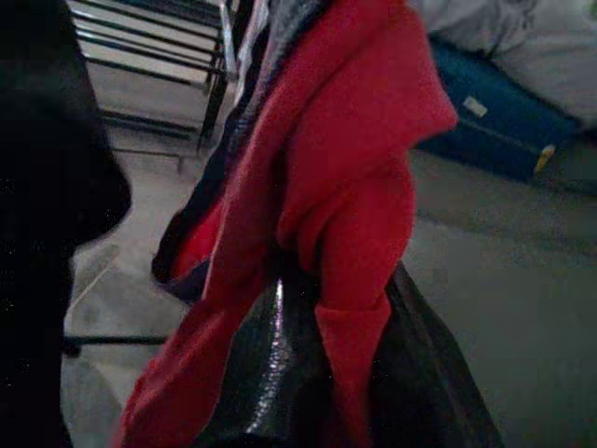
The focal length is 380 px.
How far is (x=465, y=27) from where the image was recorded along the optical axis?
52.9 centimetres

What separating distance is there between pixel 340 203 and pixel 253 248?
3.1 centimetres

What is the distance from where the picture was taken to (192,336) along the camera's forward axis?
0.103m

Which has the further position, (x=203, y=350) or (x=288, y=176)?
(x=203, y=350)

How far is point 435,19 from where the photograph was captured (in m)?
0.513

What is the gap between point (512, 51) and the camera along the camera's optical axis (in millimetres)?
583

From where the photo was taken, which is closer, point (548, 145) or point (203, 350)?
point (203, 350)

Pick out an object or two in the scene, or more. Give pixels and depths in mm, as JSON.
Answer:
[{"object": "red garment", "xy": [344, 186], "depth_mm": 60}]

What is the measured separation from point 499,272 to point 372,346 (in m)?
0.388

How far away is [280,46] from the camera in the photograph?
67mm

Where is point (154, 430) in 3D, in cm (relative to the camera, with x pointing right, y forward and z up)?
(-4.1, 10.5, -5.9)

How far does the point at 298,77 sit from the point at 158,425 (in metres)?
0.099

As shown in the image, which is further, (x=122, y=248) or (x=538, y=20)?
(x=122, y=248)

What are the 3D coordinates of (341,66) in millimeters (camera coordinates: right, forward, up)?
(7, 60, 25)

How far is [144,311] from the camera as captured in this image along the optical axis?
845 mm

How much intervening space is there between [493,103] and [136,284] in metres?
0.827

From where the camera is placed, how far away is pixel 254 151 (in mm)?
70

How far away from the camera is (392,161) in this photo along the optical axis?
60 millimetres
